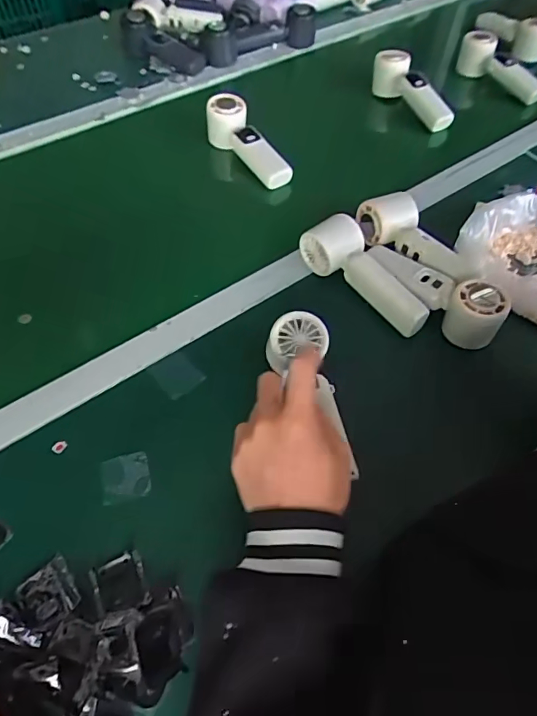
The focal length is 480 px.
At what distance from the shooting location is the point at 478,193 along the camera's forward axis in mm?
679

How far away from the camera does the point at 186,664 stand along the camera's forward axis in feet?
1.129

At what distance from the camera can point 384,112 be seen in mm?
817

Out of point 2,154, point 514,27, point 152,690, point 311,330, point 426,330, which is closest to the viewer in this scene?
point 152,690

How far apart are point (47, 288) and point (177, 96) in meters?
0.426

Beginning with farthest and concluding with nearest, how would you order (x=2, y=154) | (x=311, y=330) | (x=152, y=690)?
(x=2, y=154), (x=311, y=330), (x=152, y=690)

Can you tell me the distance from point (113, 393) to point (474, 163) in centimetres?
59.9

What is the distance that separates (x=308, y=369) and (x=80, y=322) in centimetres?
78.0

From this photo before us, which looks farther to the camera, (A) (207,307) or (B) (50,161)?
(B) (50,161)

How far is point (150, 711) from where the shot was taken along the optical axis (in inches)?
12.90

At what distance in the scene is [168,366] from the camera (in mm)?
486

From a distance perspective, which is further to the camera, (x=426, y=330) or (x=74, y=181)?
(x=74, y=181)

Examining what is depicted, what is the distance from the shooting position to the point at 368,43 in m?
1.003

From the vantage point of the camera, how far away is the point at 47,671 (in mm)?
324

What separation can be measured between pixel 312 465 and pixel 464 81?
34.97 inches

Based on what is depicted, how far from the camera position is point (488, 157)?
703 millimetres

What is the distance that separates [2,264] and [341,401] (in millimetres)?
665

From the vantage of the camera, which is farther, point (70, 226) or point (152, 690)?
point (70, 226)

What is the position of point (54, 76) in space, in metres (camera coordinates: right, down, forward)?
(-0.362, -0.476, 0.807)

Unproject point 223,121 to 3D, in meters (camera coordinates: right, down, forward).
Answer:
(-0.063, -0.336, 0.677)

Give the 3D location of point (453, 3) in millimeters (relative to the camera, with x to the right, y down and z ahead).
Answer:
(414, -796, 1070)

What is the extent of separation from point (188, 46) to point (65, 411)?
680 mm

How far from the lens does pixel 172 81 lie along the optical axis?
0.797m
